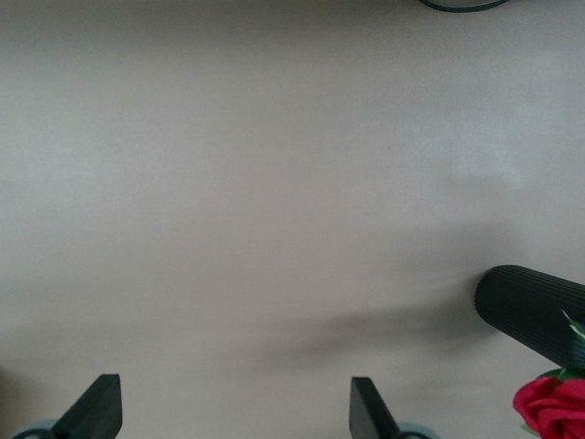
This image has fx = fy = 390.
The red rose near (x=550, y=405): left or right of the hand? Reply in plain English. In this image, the red rose near (x=550, y=405) sits on the gripper's right.
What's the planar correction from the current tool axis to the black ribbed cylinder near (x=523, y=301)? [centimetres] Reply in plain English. To center the black ribbed cylinder near (x=523, y=301) on the tool axis, the gripper moves 32.8 centimetres right and 4.7 centimetres down.
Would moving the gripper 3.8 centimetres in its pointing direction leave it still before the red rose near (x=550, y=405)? yes
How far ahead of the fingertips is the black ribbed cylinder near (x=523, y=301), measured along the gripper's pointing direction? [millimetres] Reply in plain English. Moving straight along its axis, the tool tip reaches the level of the black ribbed cylinder near (x=523, y=301) after 301 millimetres.
